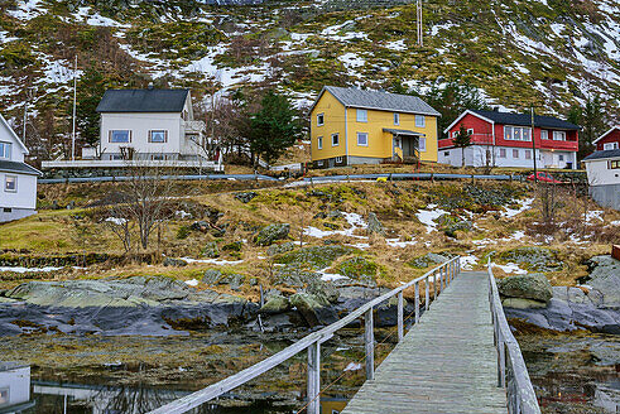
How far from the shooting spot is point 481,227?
49598 millimetres

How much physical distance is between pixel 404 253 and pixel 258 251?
27.1ft

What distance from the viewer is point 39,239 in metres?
43.2

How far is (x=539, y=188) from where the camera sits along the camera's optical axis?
199ft

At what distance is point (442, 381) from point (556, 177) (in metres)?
58.1

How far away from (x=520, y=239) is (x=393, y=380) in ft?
118

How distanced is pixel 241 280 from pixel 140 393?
584 inches

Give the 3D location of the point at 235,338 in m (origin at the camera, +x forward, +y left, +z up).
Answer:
(30.20, 3.19, -5.46)

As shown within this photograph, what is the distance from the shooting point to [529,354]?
2763cm

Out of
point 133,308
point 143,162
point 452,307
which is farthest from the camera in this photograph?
point 143,162

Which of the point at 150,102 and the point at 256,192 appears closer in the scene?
the point at 256,192

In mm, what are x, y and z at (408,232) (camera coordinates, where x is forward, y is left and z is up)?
(46575, -6154, -1565)

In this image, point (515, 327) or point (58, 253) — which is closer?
point (515, 327)

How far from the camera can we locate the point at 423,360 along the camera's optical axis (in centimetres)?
1585

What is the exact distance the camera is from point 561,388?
21979 mm

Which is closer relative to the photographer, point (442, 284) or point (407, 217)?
point (442, 284)

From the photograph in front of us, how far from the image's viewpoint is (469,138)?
74.5 meters

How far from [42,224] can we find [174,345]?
22572mm

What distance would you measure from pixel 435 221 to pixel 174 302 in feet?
76.1

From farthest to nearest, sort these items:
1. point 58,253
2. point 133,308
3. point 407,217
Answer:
1. point 407,217
2. point 58,253
3. point 133,308

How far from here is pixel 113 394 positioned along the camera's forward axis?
20304 mm

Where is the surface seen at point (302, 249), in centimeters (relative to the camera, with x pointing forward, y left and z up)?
(3896, 50, -223)

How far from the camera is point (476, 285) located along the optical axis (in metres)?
32.1
